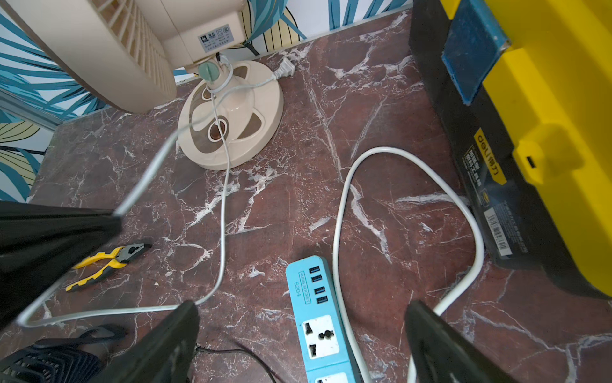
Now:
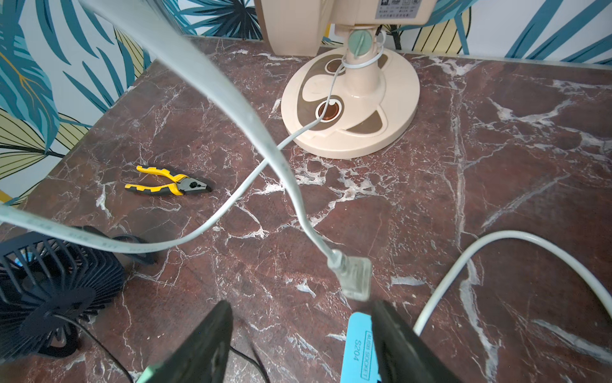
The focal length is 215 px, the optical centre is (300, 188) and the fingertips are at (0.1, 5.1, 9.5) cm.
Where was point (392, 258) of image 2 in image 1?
[305, 213]
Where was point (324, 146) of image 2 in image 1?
[227, 159]
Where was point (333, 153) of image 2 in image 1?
[235, 161]
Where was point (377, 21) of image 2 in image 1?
[208, 53]
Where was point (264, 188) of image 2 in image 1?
[195, 218]
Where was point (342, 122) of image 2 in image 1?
[232, 134]
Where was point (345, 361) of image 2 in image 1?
[293, 301]
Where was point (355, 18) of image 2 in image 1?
[190, 58]
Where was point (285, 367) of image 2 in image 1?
[263, 337]
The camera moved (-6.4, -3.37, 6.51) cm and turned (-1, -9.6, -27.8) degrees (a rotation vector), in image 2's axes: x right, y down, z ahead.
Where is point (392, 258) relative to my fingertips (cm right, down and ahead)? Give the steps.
Same point in image 1: (305, 213)
Lens distortion: small
Corrected for the turn = (305, 213) rotated by (1, 9.6, 27.8) degrees = (328, 218)
Disparity in x = 328 - 392 = -64 px
Pixels from centre = 328 - 300 = 28 px
Depth = (focal length · move right - pixels from centre · move ahead) / disparity = (215 · (-6.4) - 28 · 6.51) / (-64) = (-1376 - 182.28) / (-64) = -1558.28 / (-64) = 24.3 cm
Right of the camera ≈ 10.5 cm
Down from the camera ≈ 7.4 cm
Offset = (right, down, depth) - fingertips = (10.5, 7.4, 24.3) - (0.1, 5.1, 9.5) = (10.4, 2.3, 14.8) cm
Between the fingers? no
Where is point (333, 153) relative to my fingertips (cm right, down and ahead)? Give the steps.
Same point in image 1: (235, 161)
Lens distortion: small
Corrected for the turn = (235, 161) rotated by (1, 9.6, 27.8) degrees = (291, 140)
Disparity in x = 291 - 333 = -42 px
Pixels from centre = 291 - 300 = -9 px
Depth = (focal length · move right - pixels from centre · move ahead) / disparity = (215 · (-6.4) - (-9) · 6.51) / (-42) = (-1376 - (-58.59)) / (-42) = -1317.41 / (-42) = 31.4 cm
Right of the camera ≈ 4.8 cm
Down from the camera ≈ -4.7 cm
Offset = (right, down, depth) - fingertips = (4.8, -4.7, 31.4) - (0.1, 5.1, 9.5) = (4.7, -9.8, 21.9) cm
Between the fingers? no
